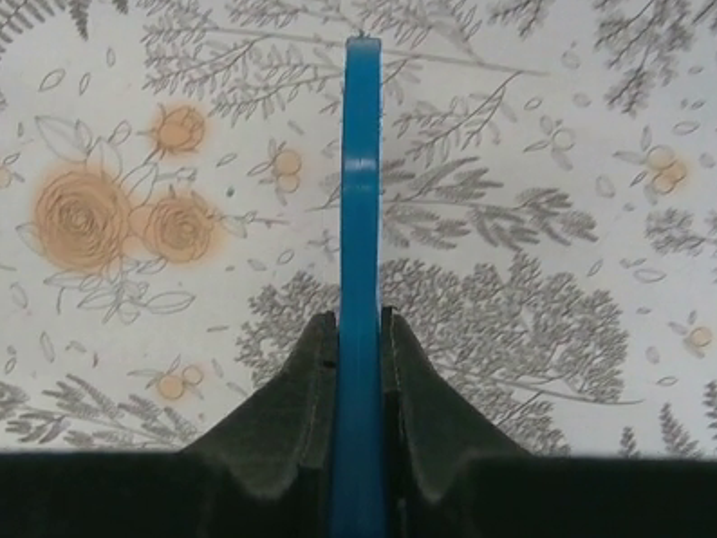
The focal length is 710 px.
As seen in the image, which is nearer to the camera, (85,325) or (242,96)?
(242,96)

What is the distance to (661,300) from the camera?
0.274m

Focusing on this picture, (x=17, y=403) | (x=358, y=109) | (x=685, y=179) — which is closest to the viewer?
(x=358, y=109)

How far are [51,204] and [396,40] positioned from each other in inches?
6.09

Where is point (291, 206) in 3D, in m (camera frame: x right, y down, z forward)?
(-0.026, -0.025, 0.281)

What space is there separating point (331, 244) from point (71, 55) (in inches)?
5.02

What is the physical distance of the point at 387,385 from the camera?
4.08 inches

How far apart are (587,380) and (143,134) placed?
202mm

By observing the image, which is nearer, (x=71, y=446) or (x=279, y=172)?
(x=279, y=172)

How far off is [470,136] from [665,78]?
75mm

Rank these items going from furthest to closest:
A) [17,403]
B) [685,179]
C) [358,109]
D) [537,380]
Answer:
[17,403]
[537,380]
[685,179]
[358,109]

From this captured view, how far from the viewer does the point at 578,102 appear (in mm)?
263

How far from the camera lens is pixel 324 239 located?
0.283m

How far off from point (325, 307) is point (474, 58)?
11.3 cm

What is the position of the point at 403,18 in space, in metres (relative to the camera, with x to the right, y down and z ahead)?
(0.017, -0.094, 0.263)

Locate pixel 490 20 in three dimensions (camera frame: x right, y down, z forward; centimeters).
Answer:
(4.9, -9.3, 26.0)

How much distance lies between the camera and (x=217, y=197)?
284mm

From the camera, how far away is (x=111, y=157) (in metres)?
0.285

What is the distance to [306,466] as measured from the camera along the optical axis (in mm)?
73

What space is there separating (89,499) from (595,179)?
0.851 feet

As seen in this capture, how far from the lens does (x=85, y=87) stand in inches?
11.02

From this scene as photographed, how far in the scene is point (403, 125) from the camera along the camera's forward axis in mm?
271

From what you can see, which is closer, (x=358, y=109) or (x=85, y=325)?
(x=358, y=109)
